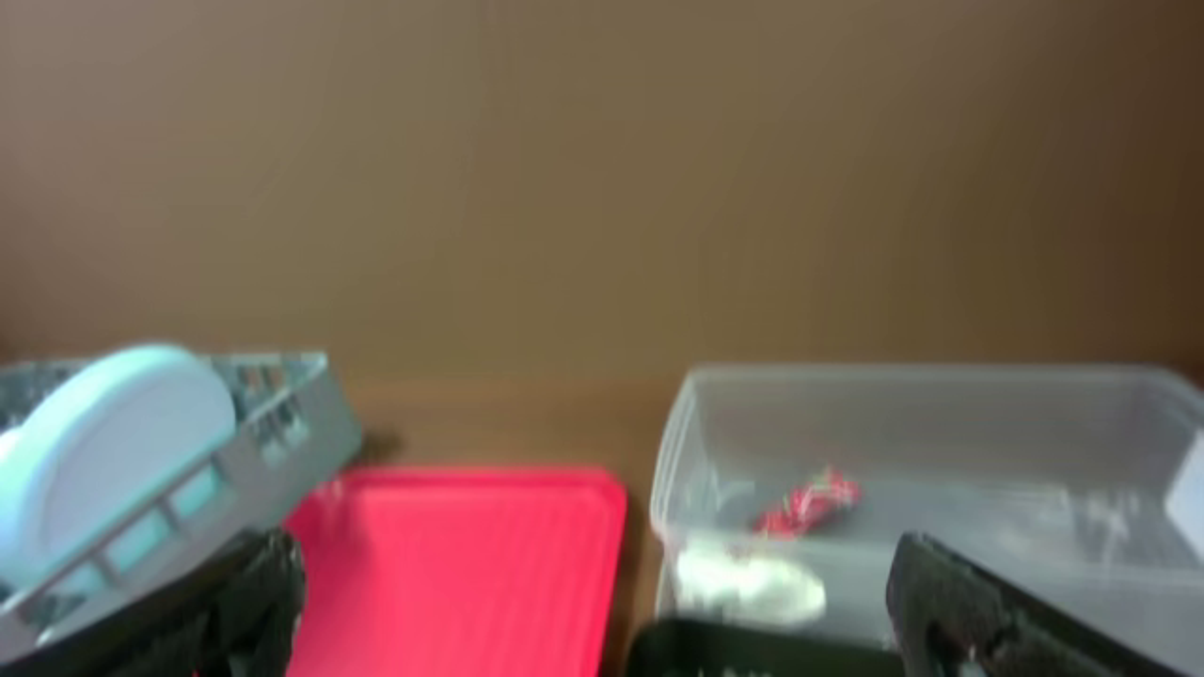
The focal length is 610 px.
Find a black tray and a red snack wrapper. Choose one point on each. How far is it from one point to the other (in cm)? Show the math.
Black tray: pixel (683, 647), depth ~ 35.6 cm
Red snack wrapper: pixel (830, 495), depth ~ 45.3 cm
Offset in the image plane ~ 13.9 cm
Depth offset = 45.3 - 35.6 = 9.7 cm
Total distance = sqrt(offset in the image plane**2 + depth offset**2) = sqrt(13.9**2 + 9.7**2) = 16.9 cm
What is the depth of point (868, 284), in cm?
59.7
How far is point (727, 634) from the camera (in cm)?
34.8
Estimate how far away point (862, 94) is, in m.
0.524
